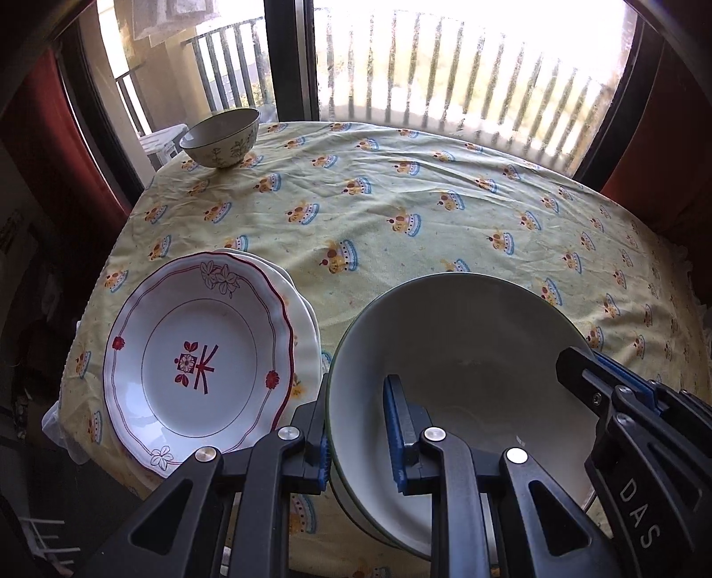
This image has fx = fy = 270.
**Question:** Hey, which is nearer the camera, the spot at (562,470) or the large bowl @ (467,356)?
**Answer:** the spot at (562,470)

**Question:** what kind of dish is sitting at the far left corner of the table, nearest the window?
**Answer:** bowl

**Question:** depth check: the tablecloth @ (401,214) vs the spot at (509,401), which is farther
**Answer:** the tablecloth @ (401,214)

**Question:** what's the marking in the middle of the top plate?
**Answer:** red character-like design

**Question:** Which has the larger distance to the camera, the spot at (563,285) or the spot at (131,306)?
**Answer:** the spot at (563,285)

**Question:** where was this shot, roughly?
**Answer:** Indoors at a table beside large windows, with a railing outside.

**Question:** From the large bowl @ (467,356), how far is the tablecloth @ (401,214)? [centimeters]
**Answer:** 21.1cm

